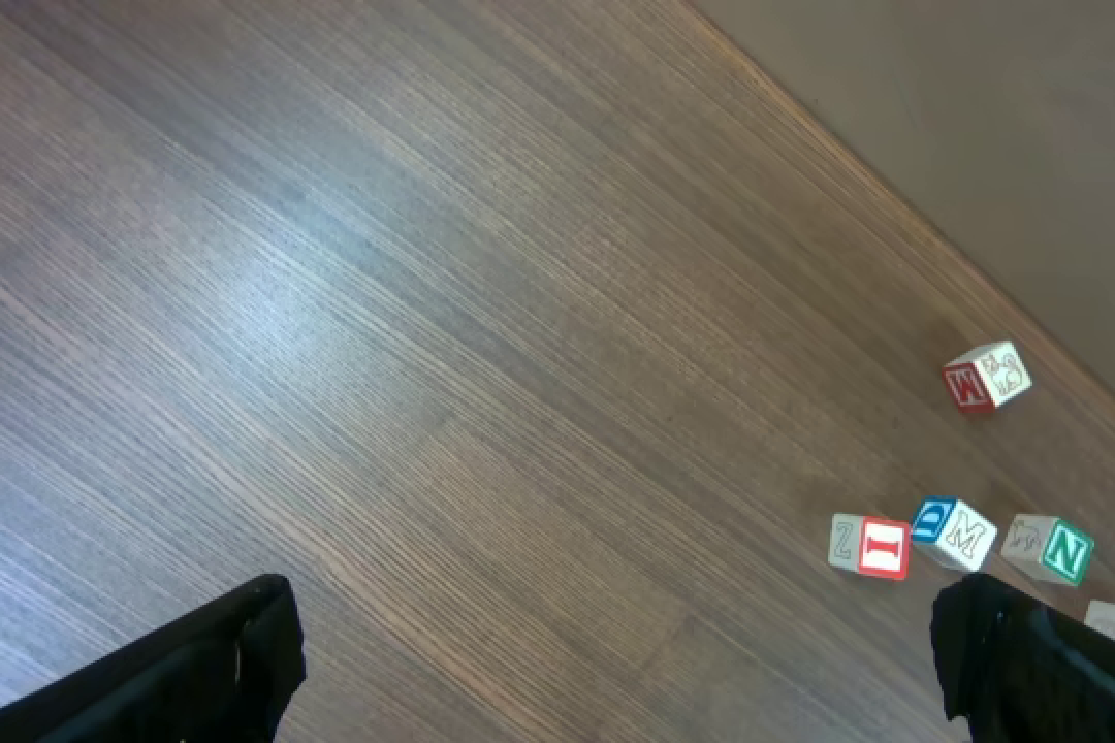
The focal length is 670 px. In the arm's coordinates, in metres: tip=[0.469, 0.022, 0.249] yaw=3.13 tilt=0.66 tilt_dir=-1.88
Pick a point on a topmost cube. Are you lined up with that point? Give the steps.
Topmost cube: at (988, 378)
Where the gripper would land if it went straight down: (515, 519)
Gap right in the image ≈ 0.264 m
Gap up in the image ≈ 0.081 m
Image right, in the arm's axes = (cos(yaw), sin(yaw)) = (cos(3.13), sin(3.13)) = (-1.000, 0.012)
Image up, in the arm's axes = (-sin(yaw), cos(yaw)) = (-0.012, -1.000)
Move = gap right × image right + gap up × image up = 0.264 × (-1.000, 0.012) + 0.081 × (-0.012, -1.000) = (-0.265, -0.078) m
Target = tip + move = (0.469, 0.022) + (-0.265, -0.078) = (0.204, -0.056) m
Distance to move = √((-0.265)² + (-0.078)²) = 0.276 m
Lined up (within 0.02 m)? 0.276 ≥ 0.02, so no
